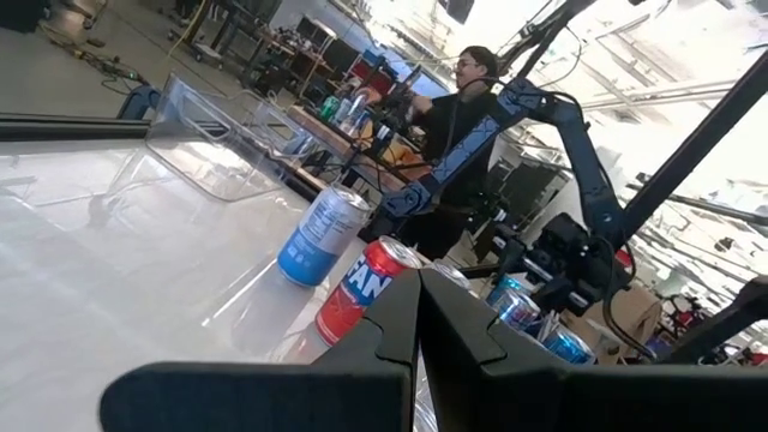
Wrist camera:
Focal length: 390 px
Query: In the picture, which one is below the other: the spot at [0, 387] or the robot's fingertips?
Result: the spot at [0, 387]
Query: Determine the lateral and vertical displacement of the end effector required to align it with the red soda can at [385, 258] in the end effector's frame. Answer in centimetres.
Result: left: 1.2 and down: 11.0
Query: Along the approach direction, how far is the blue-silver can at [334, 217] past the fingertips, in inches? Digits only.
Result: 12.9
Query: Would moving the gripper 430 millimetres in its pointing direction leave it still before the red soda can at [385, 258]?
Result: no
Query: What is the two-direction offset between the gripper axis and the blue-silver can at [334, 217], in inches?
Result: left: 2.8 and down: 3.8
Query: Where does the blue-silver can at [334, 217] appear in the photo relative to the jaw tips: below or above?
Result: above
